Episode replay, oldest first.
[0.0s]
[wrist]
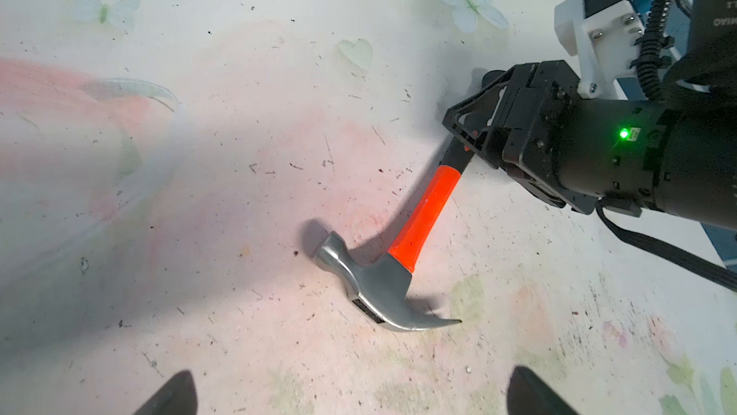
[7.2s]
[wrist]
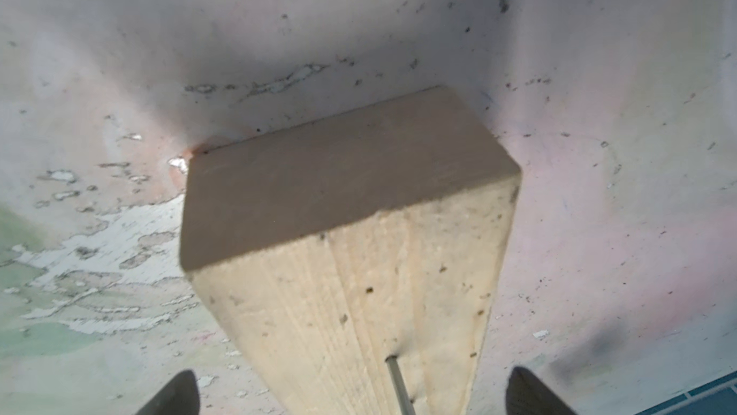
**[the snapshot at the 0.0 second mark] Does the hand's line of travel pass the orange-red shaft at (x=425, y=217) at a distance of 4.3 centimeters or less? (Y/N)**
N

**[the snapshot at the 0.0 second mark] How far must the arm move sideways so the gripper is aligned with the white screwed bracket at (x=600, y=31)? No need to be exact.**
Roughly 16 centimeters right for the white screwed bracket at (x=600, y=31).

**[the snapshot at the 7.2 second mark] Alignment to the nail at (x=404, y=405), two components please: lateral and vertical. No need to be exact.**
Shift 2 centimeters right and 4 centimeters down.

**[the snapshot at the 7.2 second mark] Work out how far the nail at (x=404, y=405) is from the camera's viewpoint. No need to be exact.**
I'd estimate 13 centimeters.

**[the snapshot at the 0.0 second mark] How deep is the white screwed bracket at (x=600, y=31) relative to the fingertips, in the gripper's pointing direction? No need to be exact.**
That'd be 18 centimeters.

